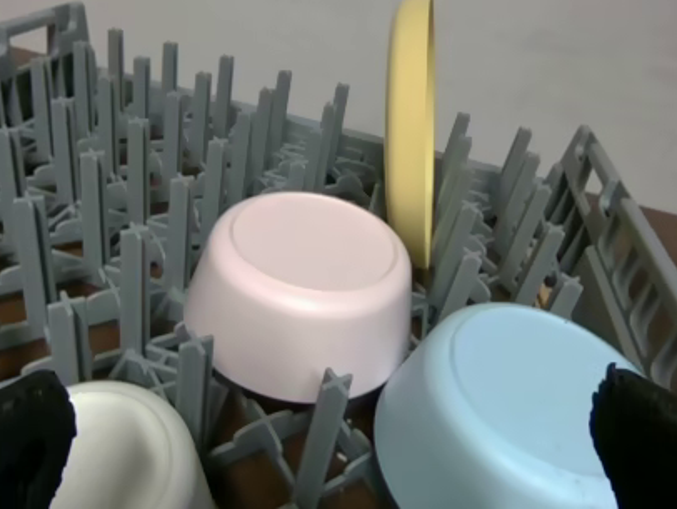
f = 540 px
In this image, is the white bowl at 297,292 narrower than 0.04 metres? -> no
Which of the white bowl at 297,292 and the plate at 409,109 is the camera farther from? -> the plate
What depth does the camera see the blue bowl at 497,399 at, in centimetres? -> 19.4 centimetres
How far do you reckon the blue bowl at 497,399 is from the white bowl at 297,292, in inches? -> 3.5 inches
